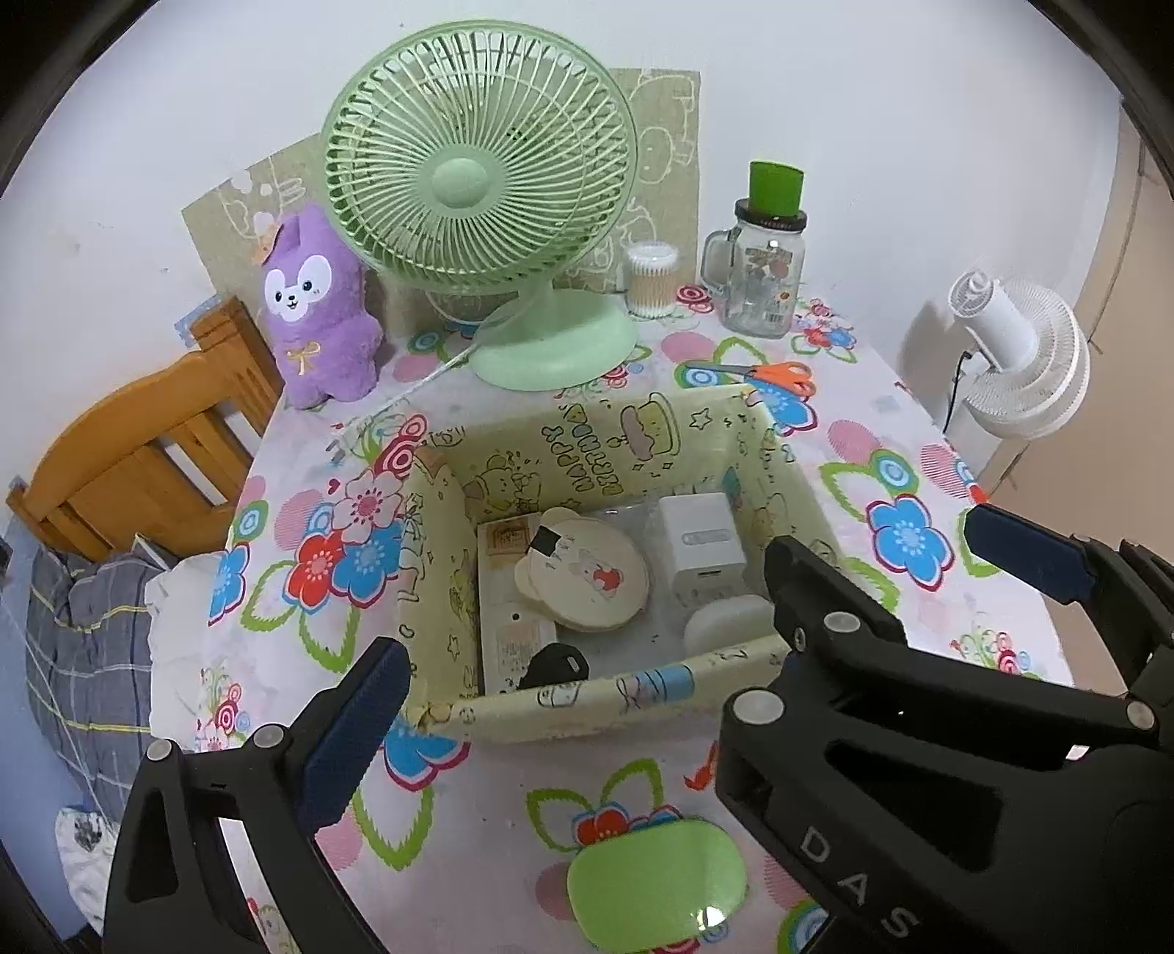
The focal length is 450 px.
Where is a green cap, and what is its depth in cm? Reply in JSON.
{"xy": [776, 187], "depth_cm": 30.4}
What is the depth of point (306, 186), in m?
0.31
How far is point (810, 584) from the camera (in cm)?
9.2
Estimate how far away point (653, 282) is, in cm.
43.2
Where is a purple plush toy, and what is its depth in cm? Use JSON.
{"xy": [323, 332], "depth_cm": 36.9}
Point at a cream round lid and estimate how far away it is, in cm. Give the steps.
Location: (588, 577)
Edges: (532, 546), (642, 604)
Size in pixels = sqrt((642 - 532)^2 + (604 - 546)^2) = 124 px
Real size: about 7.3 cm
Depth = focal length * real size / size in pixels = 450 * 7.3 / 124 = 26.5 cm
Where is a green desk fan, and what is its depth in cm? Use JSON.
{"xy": [483, 144], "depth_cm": 18.9}
